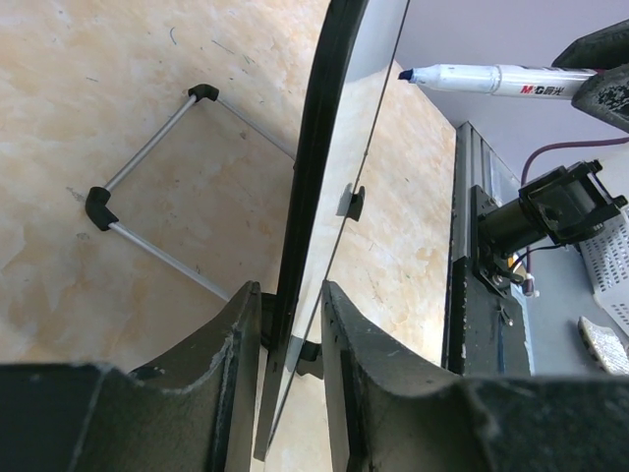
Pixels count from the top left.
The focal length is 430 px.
The depth of the surface at 59,191 is 0.22 meters.
By my estimate, the surface at 578,84 is 0.14 meters from the camera.
Straight-line distance, the surface at 573,274 to the surface at 189,222: 0.79 meters.
The depth of the surface at 520,353 is 0.50 meters.
The estimated depth of the surface at 617,366 from the camera is 0.67 meters.
The surface at 189,222 sits 0.27 meters from the camera.
Out of the surface at 573,274 and the surface at 468,340, closest to the camera is the surface at 468,340.
The surface at 468,340 and the surface at 59,191 are 0.39 meters apart.
